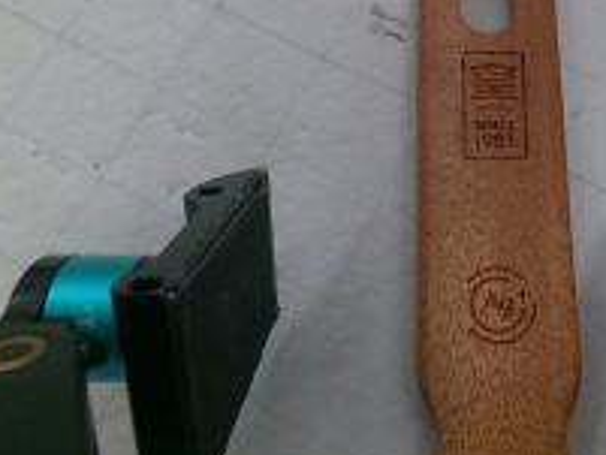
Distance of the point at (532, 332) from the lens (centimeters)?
9.6 centimeters
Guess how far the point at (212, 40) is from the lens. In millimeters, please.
128 millimeters
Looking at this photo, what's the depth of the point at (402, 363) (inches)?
4.2 inches
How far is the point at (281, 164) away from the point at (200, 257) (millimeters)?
50 millimeters
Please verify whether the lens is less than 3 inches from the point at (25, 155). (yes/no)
no
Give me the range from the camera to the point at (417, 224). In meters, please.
0.105 meters
